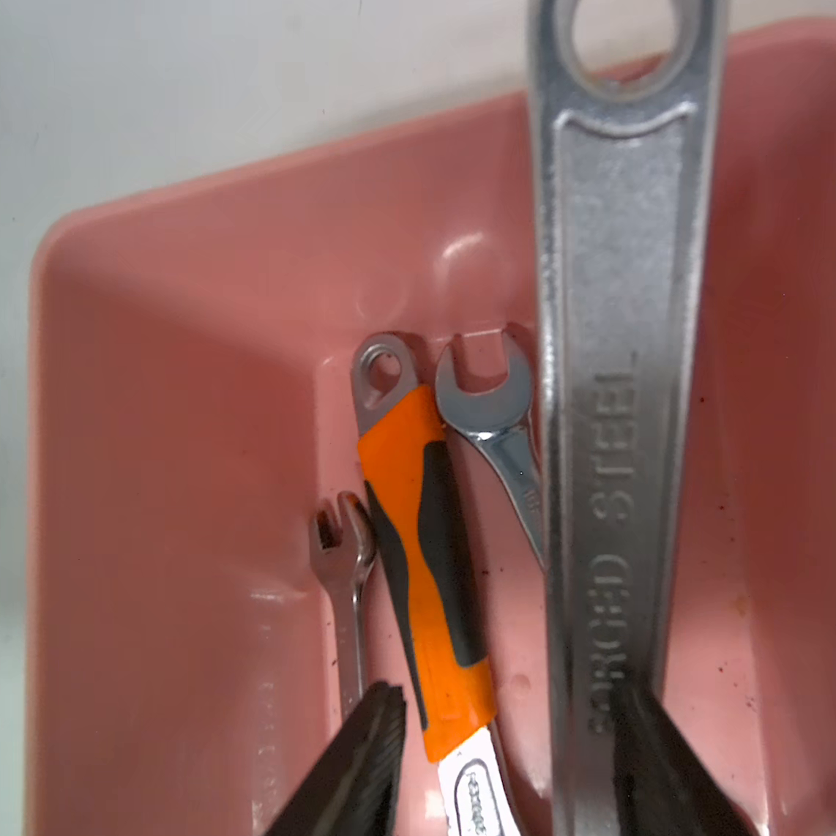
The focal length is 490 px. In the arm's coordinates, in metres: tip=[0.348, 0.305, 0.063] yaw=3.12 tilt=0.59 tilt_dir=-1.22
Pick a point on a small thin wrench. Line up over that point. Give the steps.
Small thin wrench: at (490, 417)
Spot straight below the gripper: (540, 621)
Gap right in the image ≈ -0.015 m
Gap up in the image ≈ 0.059 m
Image right, in the arm's axes = (cos(yaw), sin(yaw)) = (cos(3.12), sin(3.12)) = (-1.000, 0.022)
Image up, in the arm's axes = (-sin(yaw), cos(yaw)) = (-0.022, -1.000)
Move = gap right × image right + gap up × image up = -0.015 × (-1.000, 0.022) + 0.059 × (-0.022, -1.000) = (0.014, -0.059) m
New position = tip + move = (0.348, 0.305) + (0.014, -0.059) = (0.362, 0.246) m
Length of the move = √(0.014² + (-0.059)²) = 0.061 m
Lined up before the move (within 0.02 m)? 0.061 ≥ 0.02, so no
